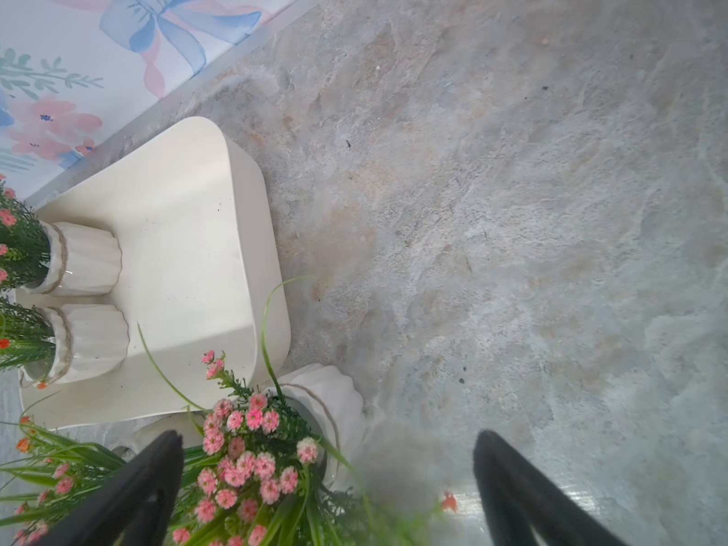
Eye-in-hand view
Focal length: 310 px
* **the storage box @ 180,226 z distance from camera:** 37.6 cm
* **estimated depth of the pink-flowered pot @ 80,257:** 34.8 cm
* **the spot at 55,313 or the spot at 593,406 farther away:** the spot at 55,313
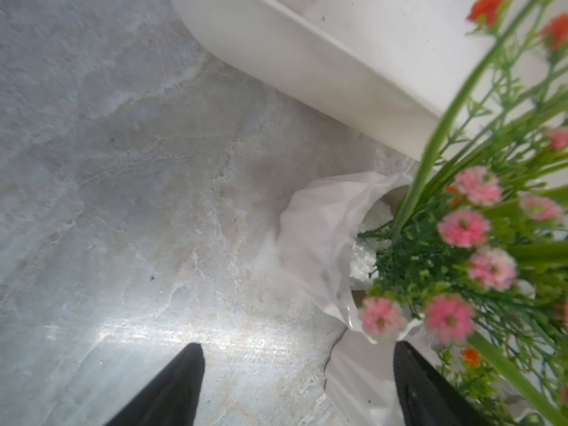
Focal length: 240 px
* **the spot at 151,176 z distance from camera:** 15.1 cm
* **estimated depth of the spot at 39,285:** 13.7 cm
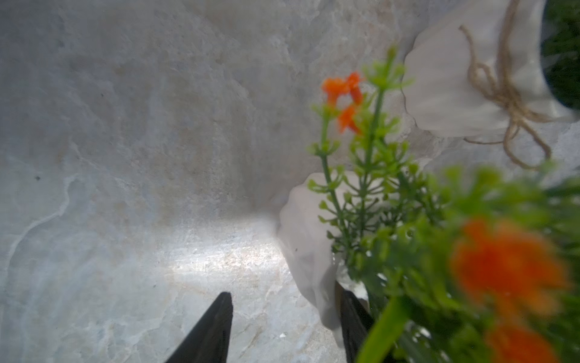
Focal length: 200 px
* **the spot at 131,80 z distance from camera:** 12.9 cm
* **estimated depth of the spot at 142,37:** 12.7 cm
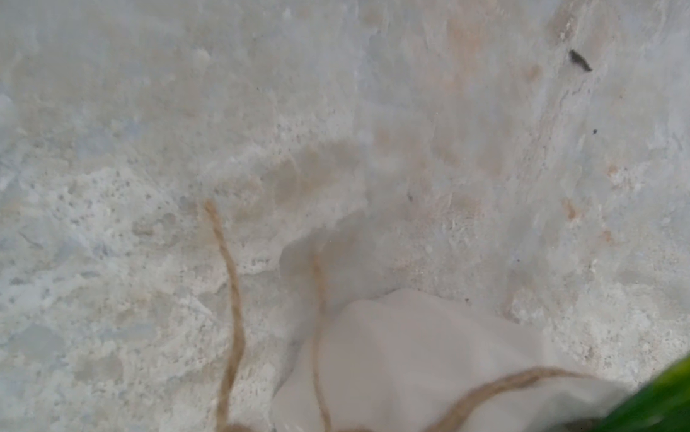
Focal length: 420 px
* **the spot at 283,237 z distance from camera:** 13.3 cm
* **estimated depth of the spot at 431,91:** 14.8 cm
